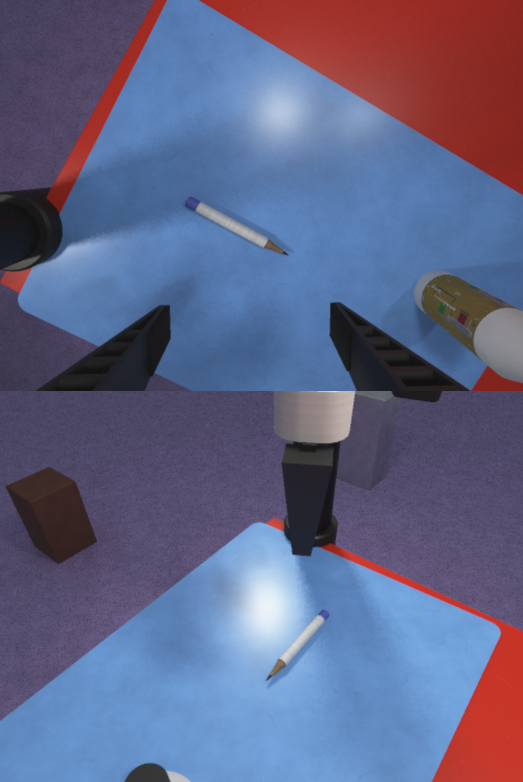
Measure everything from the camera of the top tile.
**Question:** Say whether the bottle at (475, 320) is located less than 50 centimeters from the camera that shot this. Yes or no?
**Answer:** yes

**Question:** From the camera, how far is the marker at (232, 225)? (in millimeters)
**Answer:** 314 millimeters

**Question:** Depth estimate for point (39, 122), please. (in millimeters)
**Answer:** 1100 millimeters

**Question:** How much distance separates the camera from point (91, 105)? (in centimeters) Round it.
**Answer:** 110 centimeters

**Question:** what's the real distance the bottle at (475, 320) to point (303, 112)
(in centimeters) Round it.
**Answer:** 27 centimeters

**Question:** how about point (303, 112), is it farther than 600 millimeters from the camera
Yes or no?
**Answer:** no

